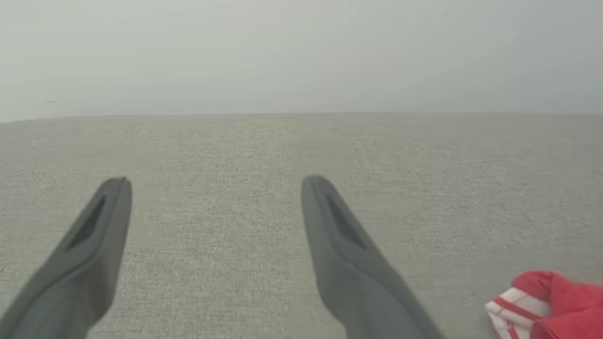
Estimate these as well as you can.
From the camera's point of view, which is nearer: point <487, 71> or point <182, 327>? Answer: point <182, 327>
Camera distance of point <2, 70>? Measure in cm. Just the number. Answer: 62.6
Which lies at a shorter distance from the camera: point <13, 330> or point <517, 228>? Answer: point <13, 330>
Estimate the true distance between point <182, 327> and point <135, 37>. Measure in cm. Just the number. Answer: 50.7
